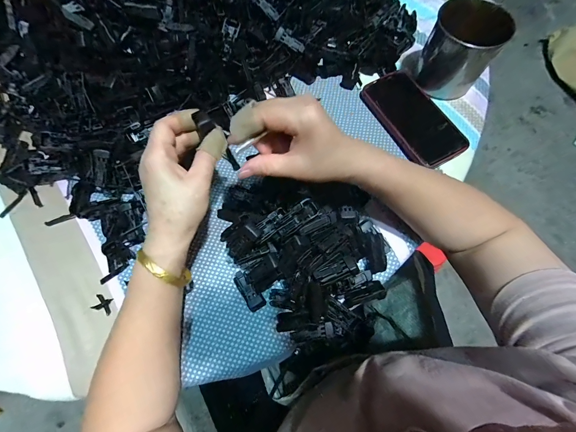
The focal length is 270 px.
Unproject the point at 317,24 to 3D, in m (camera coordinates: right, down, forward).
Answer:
(0.045, -0.290, 0.415)

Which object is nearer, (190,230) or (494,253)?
(190,230)

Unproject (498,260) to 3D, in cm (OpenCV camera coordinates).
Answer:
(21.6, 4.6, 28.3)

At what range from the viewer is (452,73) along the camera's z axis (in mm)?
386

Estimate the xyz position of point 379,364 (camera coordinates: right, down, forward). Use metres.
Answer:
(0.104, 0.170, 0.314)

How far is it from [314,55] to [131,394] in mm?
471

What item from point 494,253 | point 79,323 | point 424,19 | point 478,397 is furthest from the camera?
point 424,19

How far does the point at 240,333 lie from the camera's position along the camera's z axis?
316mm

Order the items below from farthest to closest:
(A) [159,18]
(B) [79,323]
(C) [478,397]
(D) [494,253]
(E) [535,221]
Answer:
(E) [535,221] > (A) [159,18] > (B) [79,323] > (D) [494,253] > (C) [478,397]

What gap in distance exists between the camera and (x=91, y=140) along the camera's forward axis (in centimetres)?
33.4

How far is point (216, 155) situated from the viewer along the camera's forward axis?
0.848 ft

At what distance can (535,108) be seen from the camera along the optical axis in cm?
143.4

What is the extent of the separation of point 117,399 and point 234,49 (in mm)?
414

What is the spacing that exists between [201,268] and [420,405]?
26.1 centimetres

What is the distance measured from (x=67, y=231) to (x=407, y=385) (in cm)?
43.5

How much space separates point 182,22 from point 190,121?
195 mm

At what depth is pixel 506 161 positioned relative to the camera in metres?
1.292

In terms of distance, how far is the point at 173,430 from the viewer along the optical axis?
0.272 m

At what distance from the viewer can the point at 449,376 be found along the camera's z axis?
0.249m

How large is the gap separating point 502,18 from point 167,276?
0.496m

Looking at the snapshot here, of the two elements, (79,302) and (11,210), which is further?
(11,210)

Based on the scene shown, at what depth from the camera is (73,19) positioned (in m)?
0.352

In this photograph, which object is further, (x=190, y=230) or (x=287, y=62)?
(x=287, y=62)
